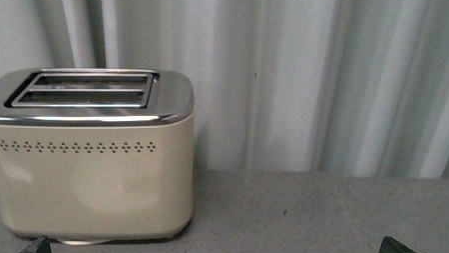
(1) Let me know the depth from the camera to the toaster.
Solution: 0.431m
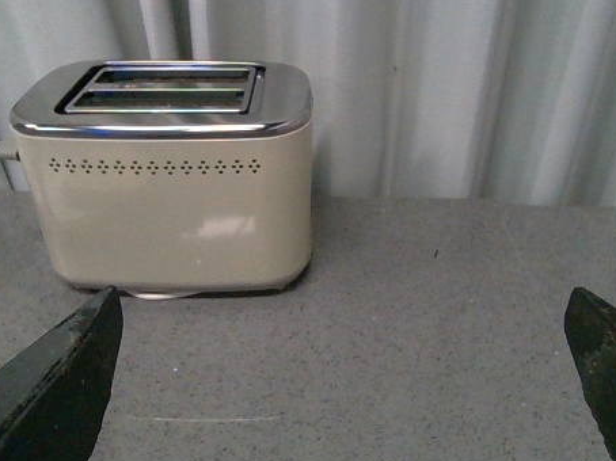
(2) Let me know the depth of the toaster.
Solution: 0.432m
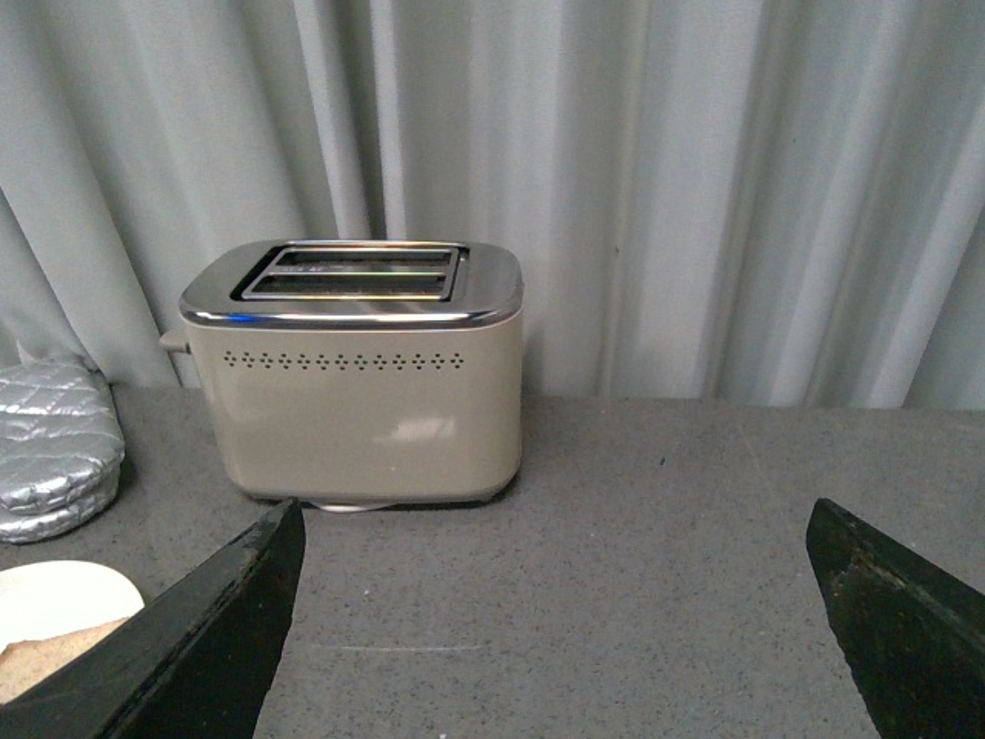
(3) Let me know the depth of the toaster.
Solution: 0.431m
